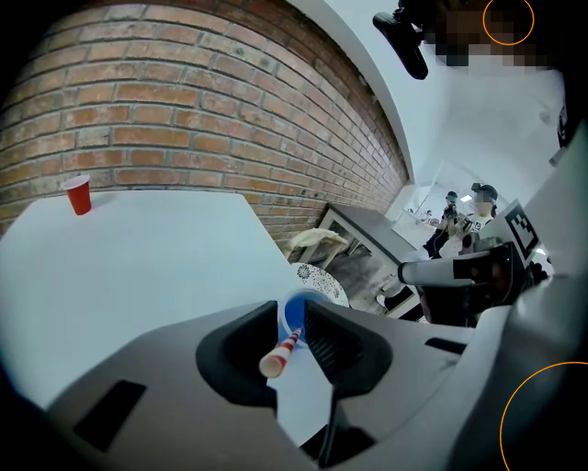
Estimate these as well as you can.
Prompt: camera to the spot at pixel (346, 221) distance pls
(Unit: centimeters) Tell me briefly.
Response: Depth: 86 centimeters.

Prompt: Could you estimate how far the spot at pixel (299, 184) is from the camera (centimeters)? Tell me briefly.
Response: I'd estimate 69 centimeters.

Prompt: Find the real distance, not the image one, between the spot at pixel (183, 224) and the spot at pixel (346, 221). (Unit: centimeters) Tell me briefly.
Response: Roughly 84 centimeters.

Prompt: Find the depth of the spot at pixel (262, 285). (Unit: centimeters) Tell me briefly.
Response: 25 centimeters or so.

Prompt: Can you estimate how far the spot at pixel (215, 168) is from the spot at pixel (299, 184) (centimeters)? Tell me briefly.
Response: It's about 40 centimeters.

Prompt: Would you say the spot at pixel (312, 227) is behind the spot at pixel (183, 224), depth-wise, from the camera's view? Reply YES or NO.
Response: YES

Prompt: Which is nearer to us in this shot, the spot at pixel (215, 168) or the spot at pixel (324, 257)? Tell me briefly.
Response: The spot at pixel (215, 168).

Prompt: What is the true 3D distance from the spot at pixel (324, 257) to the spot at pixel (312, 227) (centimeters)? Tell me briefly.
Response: Around 77 centimeters.

